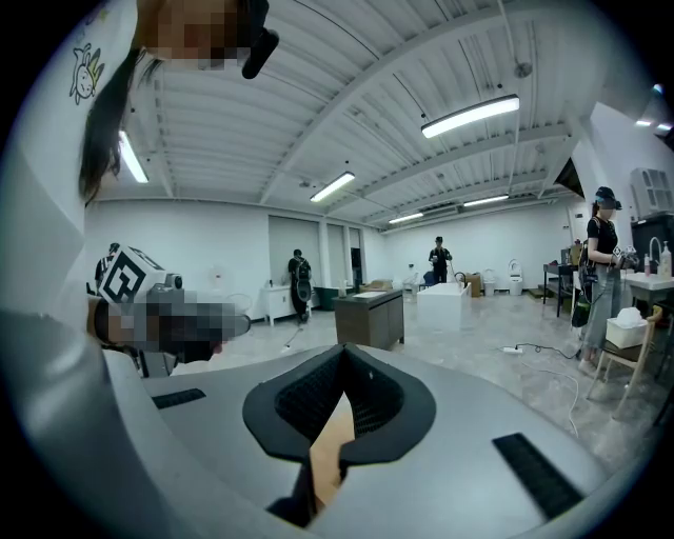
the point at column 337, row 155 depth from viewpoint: 2.3 m
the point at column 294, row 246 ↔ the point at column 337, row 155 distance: 2.6 m
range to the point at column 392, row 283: 5.2 m
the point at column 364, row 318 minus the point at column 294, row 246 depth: -2.7 m
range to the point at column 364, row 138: 1.9 m
